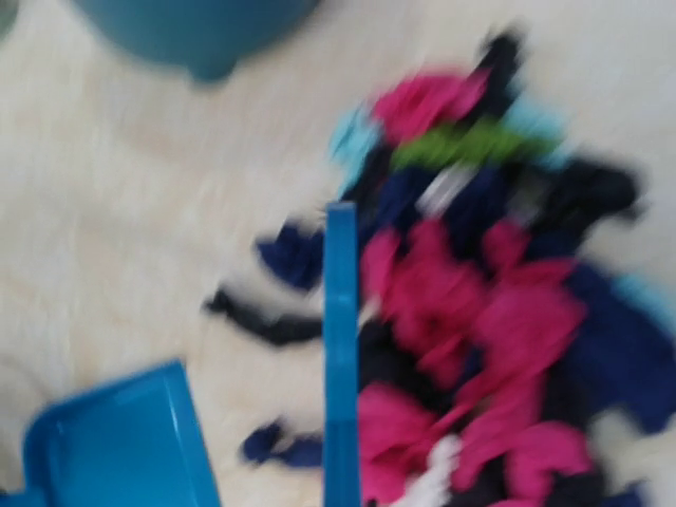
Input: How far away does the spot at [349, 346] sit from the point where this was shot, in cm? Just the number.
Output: 12.6
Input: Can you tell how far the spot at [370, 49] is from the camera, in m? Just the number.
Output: 0.387
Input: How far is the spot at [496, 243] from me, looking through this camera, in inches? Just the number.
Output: 11.1
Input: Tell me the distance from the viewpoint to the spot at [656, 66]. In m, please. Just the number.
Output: 0.350
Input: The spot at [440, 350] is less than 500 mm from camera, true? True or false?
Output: true
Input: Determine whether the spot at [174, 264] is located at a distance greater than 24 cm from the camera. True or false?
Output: true
